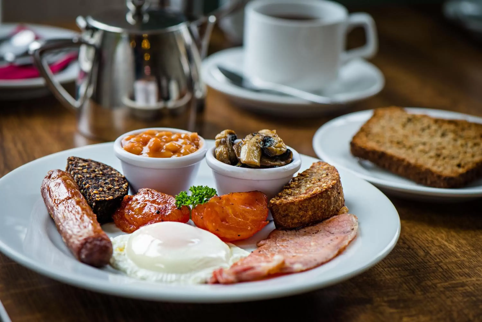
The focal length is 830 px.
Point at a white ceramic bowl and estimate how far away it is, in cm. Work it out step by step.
Pixel: (251, 176)
Opposite edges: (213, 176), (292, 176)
Apparent size = 292 − 213 = 79 px
Actual size ≈ 6.1 cm
Distance = focal length × actual size / apparent size = 830 × 6.1 / 79 = 64.1 cm
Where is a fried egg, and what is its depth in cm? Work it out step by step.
Pixel: (173, 253)
Opposite edges: (113, 252), (247, 254)
Apparent size = √((247 − 113)² + (254 − 252)²) = 134 px
Actual size ≈ 9.2 cm
Distance = focal length × actual size / apparent size = 830 × 9.2 / 134 = 57.0 cm
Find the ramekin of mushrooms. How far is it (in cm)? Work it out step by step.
Pixel: (252, 162)
Opposite edges: (206, 160), (300, 164)
Apparent size = √((300 − 206)² + (164 − 160)²) = 94 px
Actual size ≈ 7.3 cm
Distance = focal length × actual size / apparent size = 830 × 7.3 / 94 = 64.5 cm
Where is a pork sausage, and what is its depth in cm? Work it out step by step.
Pixel: (75, 219)
Opposite edges: (48, 172), (102, 265)
Apparent size = √((102 − 48)² + (265 − 172)²) = 108 px
Actual size ≈ 7.5 cm
Distance = focal length × actual size / apparent size = 830 × 7.5 / 108 = 57.6 cm
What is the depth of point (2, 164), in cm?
74.8
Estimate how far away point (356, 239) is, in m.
0.602
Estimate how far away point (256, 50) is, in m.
0.920
